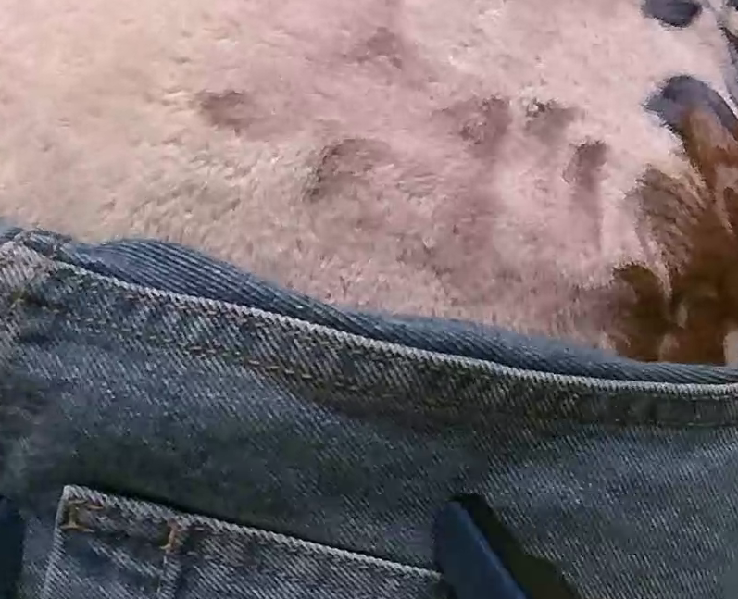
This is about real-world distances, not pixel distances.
Between pixel (268, 273) and pixel (370, 376), how far is it?
Approximately 3.1 centimetres
Between pixel (112, 447) and pixel (524, 57), how far is it?
Approximately 12.5 centimetres
Between pixel (293, 211) and pixel (481, 400), how far is it?
Approximately 5.3 centimetres
distance camera pixel (268, 273)
Approximately 11.5 centimetres
What is the distance between the camera and pixel (112, 447)?
Approximately 9.6 centimetres
Find the distance between pixel (370, 376) and the camera.
Approximately 10.2 centimetres
